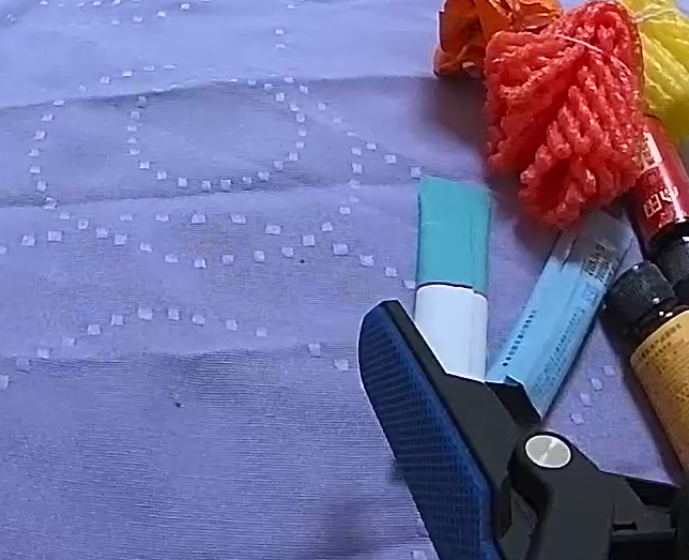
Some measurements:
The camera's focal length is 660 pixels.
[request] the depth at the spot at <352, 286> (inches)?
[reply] 7.0 in
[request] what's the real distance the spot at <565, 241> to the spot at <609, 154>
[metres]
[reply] 0.031 m
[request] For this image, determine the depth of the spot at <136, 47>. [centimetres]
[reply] 22.4 cm
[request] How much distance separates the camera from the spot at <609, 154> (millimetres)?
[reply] 180 mm
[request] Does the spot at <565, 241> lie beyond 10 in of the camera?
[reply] Nope
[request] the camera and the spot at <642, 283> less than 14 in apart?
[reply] Yep
